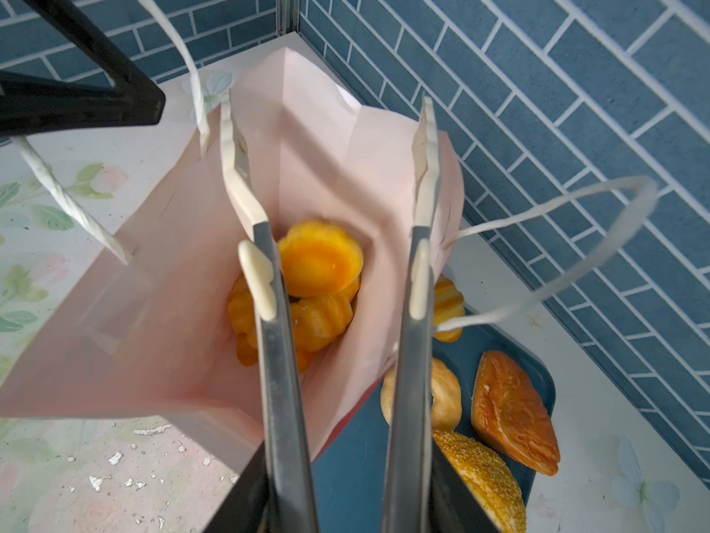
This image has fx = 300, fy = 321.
straight-line distance the small ridged bun @ 447,300 to the surface at 352,58: 44 cm
true distance the flat reddish-brown pastry @ 509,411 to the surface at 544,379: 12 cm
closer to viewer the surface at 408,66 vs the surface at 57,284: the surface at 57,284
sensor-to-flat reddish-brown pastry @ 509,411 distance: 38 cm
how much farther the surface at 352,58 is than the small ridged bun @ 447,300: 15 cm
3D dist the seeded oval loaf @ 481,471 to the surface at 57,284: 52 cm
distance from the surface at 485,264 to the surface at 408,66: 31 cm
closer: the surface at 661,152 or the surface at 485,264: the surface at 661,152
